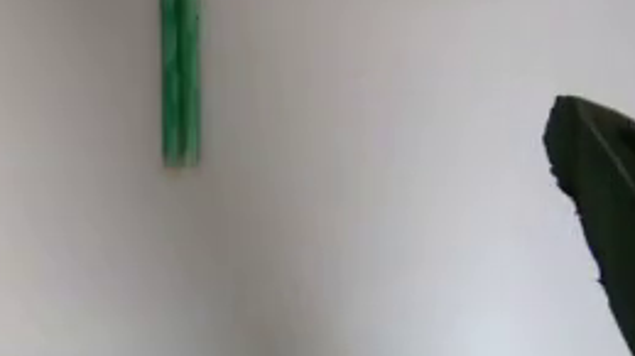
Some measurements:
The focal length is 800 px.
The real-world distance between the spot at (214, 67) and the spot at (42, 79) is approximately 67mm.
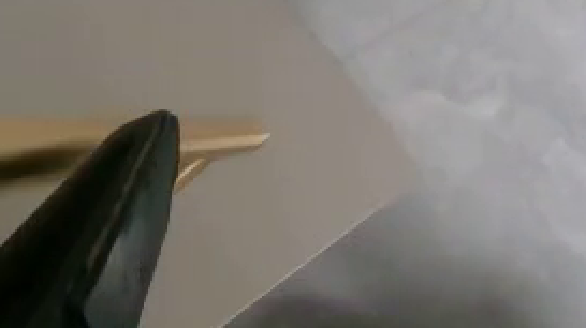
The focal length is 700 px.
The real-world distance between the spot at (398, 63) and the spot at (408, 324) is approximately 295mm.
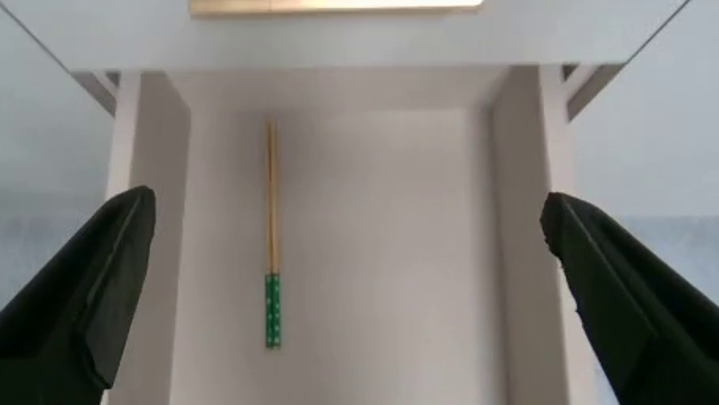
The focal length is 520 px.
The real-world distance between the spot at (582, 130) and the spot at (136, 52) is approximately 369mm.
